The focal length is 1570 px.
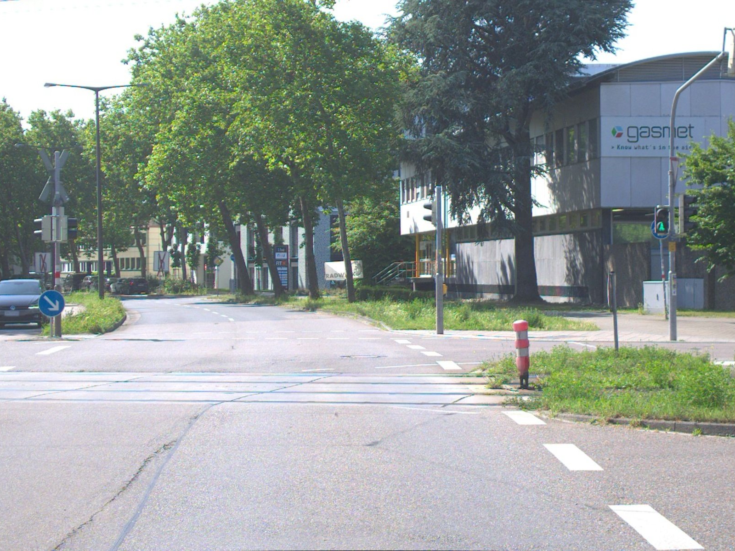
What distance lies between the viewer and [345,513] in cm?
961

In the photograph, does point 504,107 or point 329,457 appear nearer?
point 329,457

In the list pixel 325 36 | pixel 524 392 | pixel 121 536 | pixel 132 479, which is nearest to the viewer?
pixel 121 536

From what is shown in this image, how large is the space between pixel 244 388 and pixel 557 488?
979 centimetres

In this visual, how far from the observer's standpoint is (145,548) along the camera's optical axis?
8514mm

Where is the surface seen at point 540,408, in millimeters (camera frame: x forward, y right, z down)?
(16064, 1763, 1347)

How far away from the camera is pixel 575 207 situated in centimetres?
6467

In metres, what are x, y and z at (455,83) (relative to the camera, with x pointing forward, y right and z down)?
(58.15, 3.27, -7.06)

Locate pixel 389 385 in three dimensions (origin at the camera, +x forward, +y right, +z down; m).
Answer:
(20.39, 0.28, 1.42)

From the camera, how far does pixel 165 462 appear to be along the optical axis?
1192 centimetres

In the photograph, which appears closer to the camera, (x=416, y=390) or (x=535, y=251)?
(x=416, y=390)

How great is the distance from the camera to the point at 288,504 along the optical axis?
32.7 ft

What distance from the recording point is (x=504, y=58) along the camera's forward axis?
6085cm

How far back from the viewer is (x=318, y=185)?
6584cm

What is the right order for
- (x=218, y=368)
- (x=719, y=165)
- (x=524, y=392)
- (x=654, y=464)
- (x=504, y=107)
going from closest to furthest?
(x=654, y=464)
(x=524, y=392)
(x=218, y=368)
(x=719, y=165)
(x=504, y=107)

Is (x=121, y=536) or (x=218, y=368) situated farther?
(x=218, y=368)

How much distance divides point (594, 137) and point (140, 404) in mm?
47035

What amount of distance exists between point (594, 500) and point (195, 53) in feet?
229

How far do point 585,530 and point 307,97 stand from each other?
46.2 meters

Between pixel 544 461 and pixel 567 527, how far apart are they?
281cm

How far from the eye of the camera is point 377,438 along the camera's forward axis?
13.4 m

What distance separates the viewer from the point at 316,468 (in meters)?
11.6

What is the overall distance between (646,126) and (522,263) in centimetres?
1690
